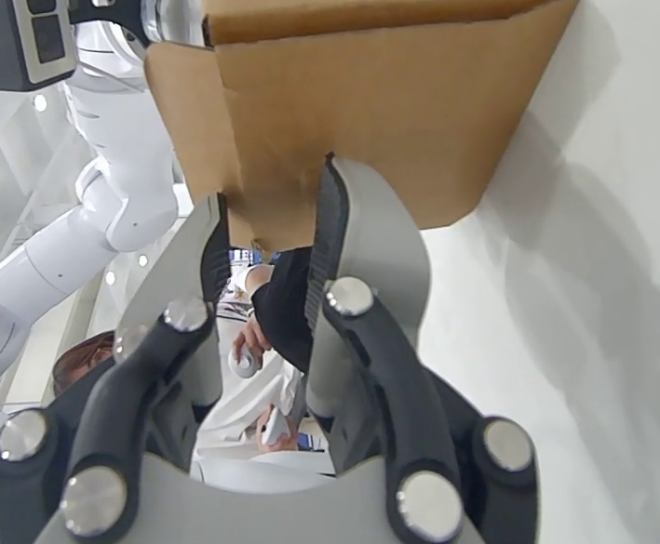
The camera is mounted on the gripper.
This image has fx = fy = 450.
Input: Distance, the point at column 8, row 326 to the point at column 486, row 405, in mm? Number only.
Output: 601
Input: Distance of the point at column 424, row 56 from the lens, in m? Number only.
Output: 0.096
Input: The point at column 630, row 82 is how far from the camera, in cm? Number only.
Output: 8.4
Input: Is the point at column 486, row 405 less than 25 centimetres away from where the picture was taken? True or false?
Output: True
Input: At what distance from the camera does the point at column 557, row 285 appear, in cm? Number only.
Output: 12.1
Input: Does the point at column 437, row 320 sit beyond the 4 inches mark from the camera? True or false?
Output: True
